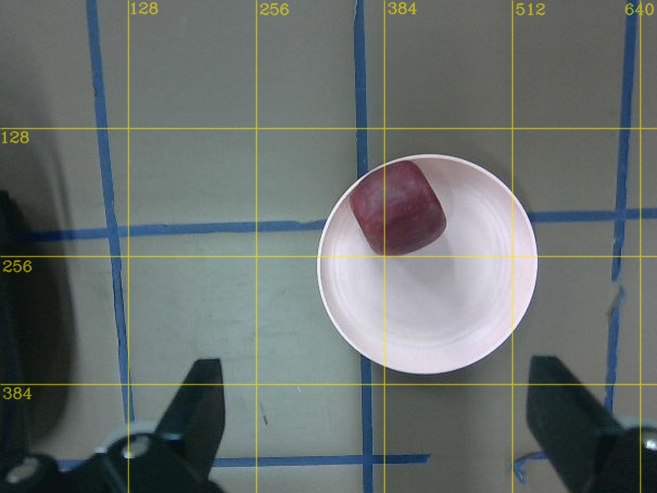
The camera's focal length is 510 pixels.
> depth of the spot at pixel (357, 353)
49.8 centimetres
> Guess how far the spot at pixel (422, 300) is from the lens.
47.8 centimetres
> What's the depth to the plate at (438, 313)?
47.9 centimetres
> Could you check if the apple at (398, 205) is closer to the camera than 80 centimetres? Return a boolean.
True
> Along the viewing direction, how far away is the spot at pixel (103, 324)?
50.0 centimetres
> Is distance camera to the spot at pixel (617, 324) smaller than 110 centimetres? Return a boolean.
True
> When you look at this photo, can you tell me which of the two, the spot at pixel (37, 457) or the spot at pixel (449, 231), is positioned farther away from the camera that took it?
The spot at pixel (449, 231)
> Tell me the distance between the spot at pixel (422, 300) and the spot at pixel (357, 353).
8.3 centimetres
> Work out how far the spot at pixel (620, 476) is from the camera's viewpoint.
9.4 centimetres
